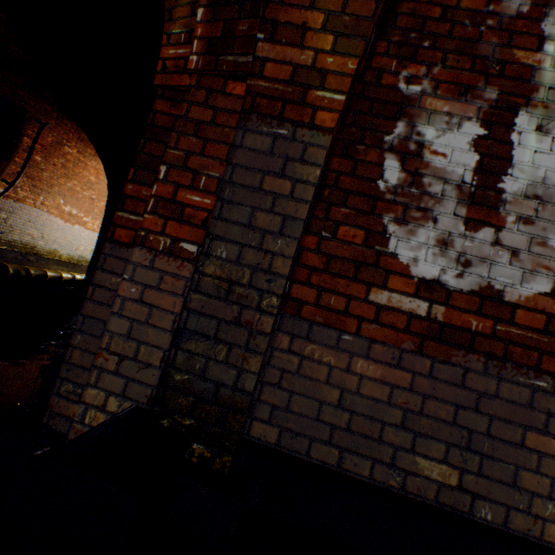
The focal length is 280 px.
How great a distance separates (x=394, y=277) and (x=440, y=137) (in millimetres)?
805

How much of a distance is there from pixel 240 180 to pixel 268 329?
0.73 meters

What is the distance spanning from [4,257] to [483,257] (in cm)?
1277

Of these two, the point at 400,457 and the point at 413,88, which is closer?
the point at 400,457

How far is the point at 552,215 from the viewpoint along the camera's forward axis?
141cm

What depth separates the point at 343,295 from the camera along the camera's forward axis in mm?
1451

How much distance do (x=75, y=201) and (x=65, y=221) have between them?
911mm

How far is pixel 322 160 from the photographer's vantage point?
1.33 metres

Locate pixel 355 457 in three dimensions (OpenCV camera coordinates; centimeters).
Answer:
(38, 88, 136)

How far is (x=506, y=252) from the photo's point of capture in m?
1.41

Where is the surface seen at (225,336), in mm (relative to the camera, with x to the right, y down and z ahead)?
(-244, 277, 1293)

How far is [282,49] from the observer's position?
1.38m

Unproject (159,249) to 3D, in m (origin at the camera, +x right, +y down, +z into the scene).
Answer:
(-0.62, -0.15, 1.46)

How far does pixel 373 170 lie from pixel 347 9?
2.48ft

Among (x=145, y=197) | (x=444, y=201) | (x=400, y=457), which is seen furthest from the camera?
(x=145, y=197)

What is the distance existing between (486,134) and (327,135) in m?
0.89

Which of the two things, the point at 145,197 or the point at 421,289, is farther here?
the point at 145,197

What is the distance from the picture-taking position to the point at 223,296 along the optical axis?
1313 mm

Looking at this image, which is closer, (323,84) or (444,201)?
(323,84)

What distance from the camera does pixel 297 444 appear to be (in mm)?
1391

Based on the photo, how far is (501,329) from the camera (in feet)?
4.49

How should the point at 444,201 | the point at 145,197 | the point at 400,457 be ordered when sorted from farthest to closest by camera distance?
1. the point at 145,197
2. the point at 444,201
3. the point at 400,457

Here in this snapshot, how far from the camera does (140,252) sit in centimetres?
147
